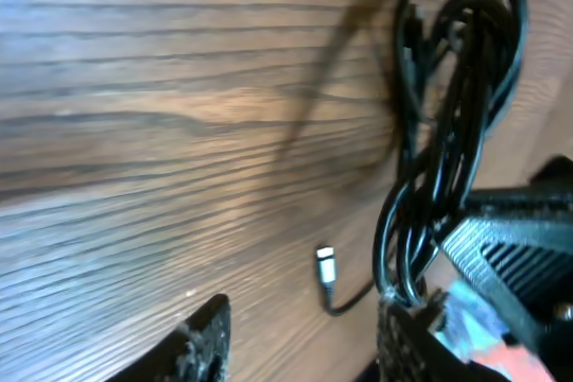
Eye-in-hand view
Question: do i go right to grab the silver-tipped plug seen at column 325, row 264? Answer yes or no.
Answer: yes

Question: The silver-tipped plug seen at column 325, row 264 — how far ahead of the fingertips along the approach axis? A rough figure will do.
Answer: The along-axis distance from the fingertips to the silver-tipped plug seen at column 325, row 264 works out to 11cm.

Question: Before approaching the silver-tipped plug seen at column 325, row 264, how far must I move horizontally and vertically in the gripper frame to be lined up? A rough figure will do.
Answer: The sideways and vertical offset from the gripper's axis to the silver-tipped plug seen at column 325, row 264 is 1cm to the right and 7cm down.

